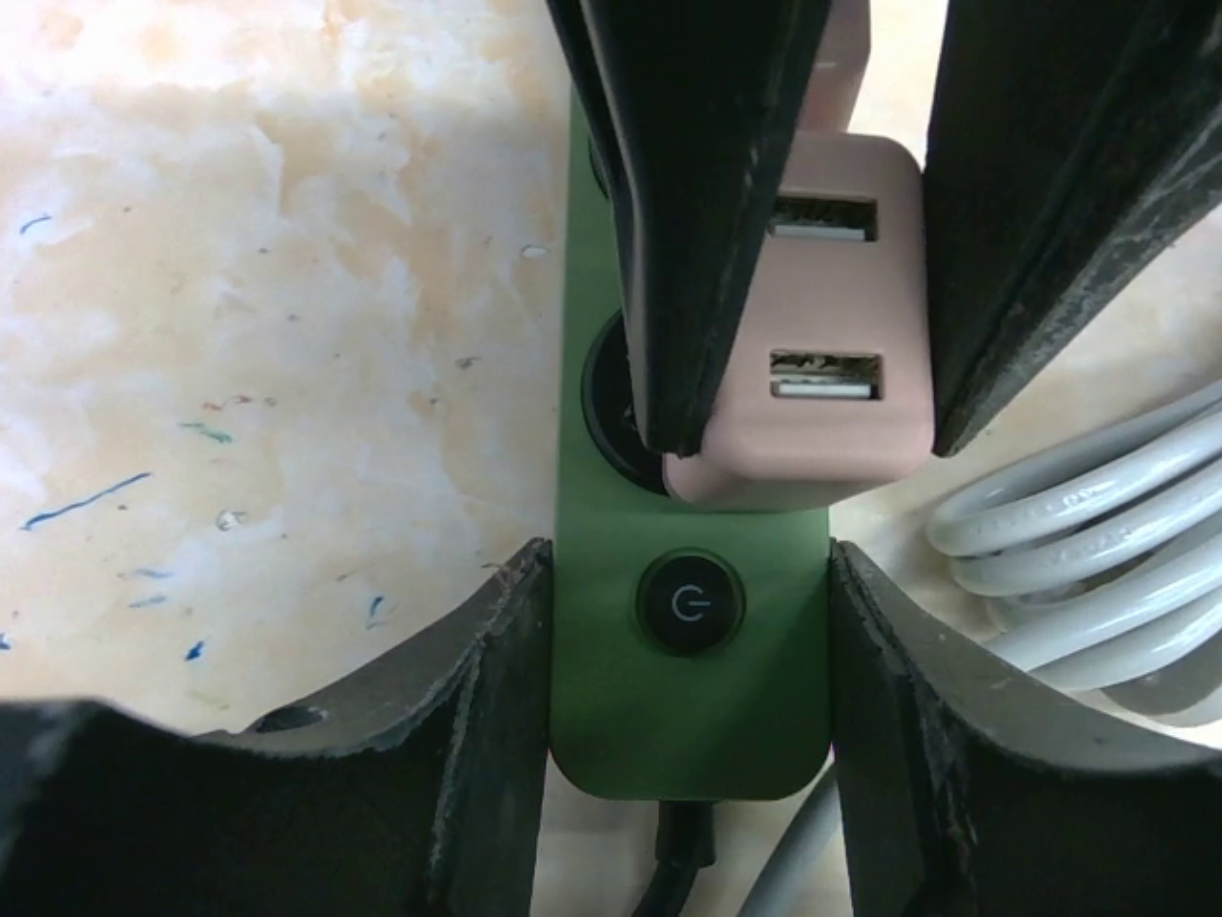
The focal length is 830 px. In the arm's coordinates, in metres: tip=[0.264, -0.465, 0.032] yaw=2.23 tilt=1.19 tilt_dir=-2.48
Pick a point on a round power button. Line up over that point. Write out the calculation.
Round power button: pixel (688, 581)
Going straight down, the gripper lands at: (693, 565)
Error right in the image: about -0.001 m
Error up in the image: about -0.006 m
Image right, in the arm's axes = (cos(yaw), sin(yaw)) = (cos(2.23), sin(2.23)) = (-0.612, 0.790)
Image up, in the arm's axes = (-sin(yaw), cos(yaw)) = (-0.790, -0.612)
Move = error right * image right + error up * image up = -0.001 * (-0.612, 0.790) + (-0.006) * (-0.790, -0.612) = (0.005, 0.003) m
New position = tip + move = (0.264, -0.465) + (0.005, 0.003) = (0.269, -0.462) m
Length of the move = sqrt(0.005^2 + 0.003^2) = 0.006 m
Lined up before the move (within 0.02 m)? 0.006 < 0.02, so yes
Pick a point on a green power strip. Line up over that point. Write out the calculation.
Green power strip: pixel (688, 721)
Going straight down, the gripper lands at: (693, 565)
Error right in the image: about 0.000 m
Error up in the image: about -0.026 m
Image right, in the arm's axes = (cos(yaw), sin(yaw)) = (cos(2.23), sin(2.23)) = (-0.612, 0.790)
Image up, in the arm's axes = (-sin(yaw), cos(yaw)) = (-0.790, -0.612)
Move = error right * image right + error up * image up = 0.000 * (-0.612, 0.790) + (-0.026) * (-0.790, -0.612) = (0.021, 0.016) m
New position = tip + move = (0.264, -0.465) + (0.021, 0.016) = (0.285, -0.449) m
Length of the move = sqrt(0.021^2 + 0.016^2) = 0.026 m
Lined up before the move (within 0.02 m)? 0.026 >= 0.02, so no
